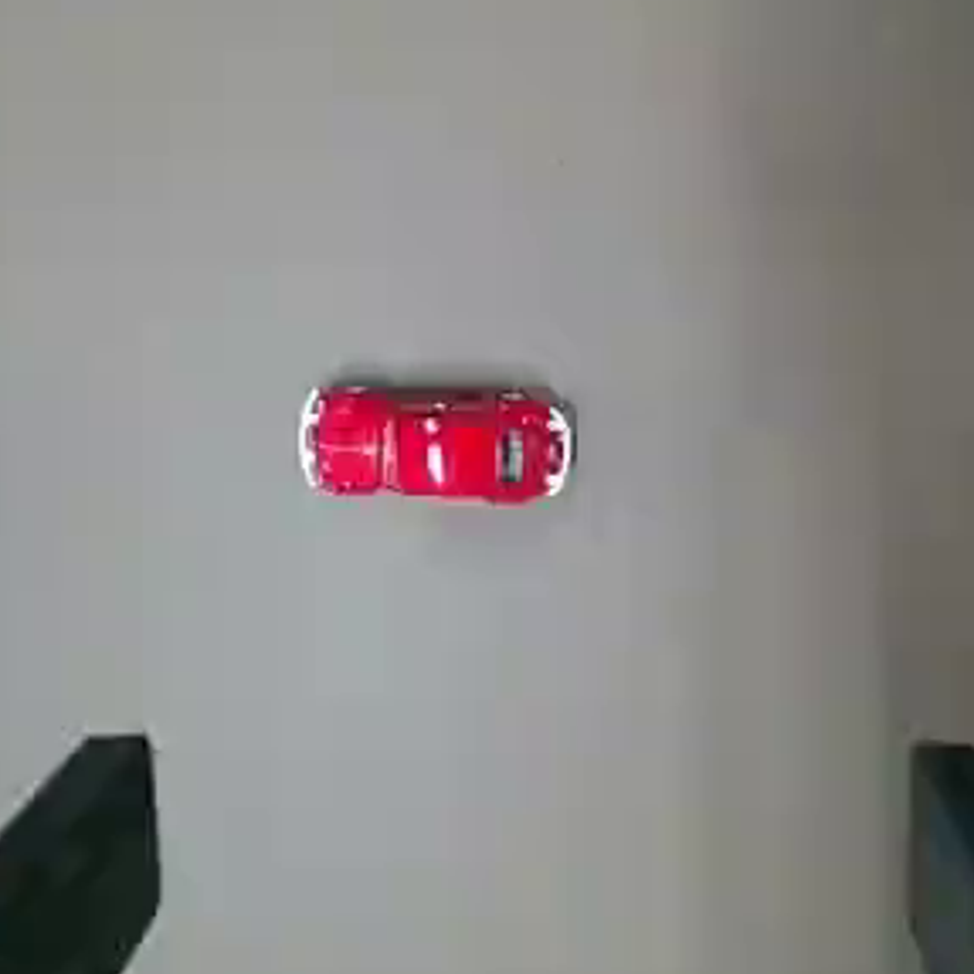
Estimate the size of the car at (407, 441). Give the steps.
Actual size ~ 11.9 cm
Edges: (300, 438), (571, 446)
Apparent size = sqrt((571 - 300)**2 + (446 - 438)**2) = 271 px
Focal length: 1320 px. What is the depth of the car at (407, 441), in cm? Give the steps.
Depth = focal length * actual size / apparent size = 1320 * 11.9 / 271 = 58.0 cm
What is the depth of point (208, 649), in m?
0.599
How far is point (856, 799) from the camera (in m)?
0.604
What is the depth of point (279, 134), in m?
0.569
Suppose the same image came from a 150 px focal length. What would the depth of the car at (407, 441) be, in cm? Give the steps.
Depth = focal length * actual size / apparent size = 150 * 11.9 / 271 = 6.6 cm
